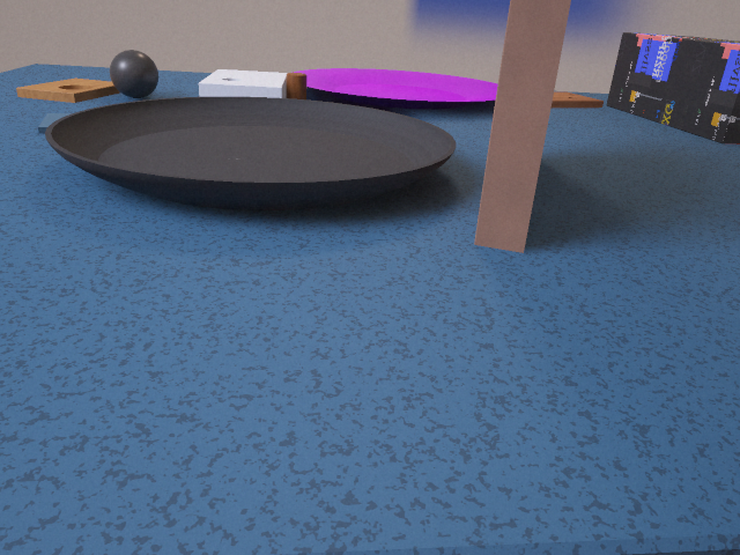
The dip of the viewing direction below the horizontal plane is 25°.
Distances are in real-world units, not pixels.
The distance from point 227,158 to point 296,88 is 0.23 m.
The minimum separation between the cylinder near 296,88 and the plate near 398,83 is 0.01 m.
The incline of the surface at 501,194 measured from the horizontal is 90°.
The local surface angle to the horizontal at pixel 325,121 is 34°.
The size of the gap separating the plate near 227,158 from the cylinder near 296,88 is 0.10 m.
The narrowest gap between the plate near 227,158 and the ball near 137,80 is 0.13 m.
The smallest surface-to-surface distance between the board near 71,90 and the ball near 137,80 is 0.01 m.
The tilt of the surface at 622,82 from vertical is 0°.
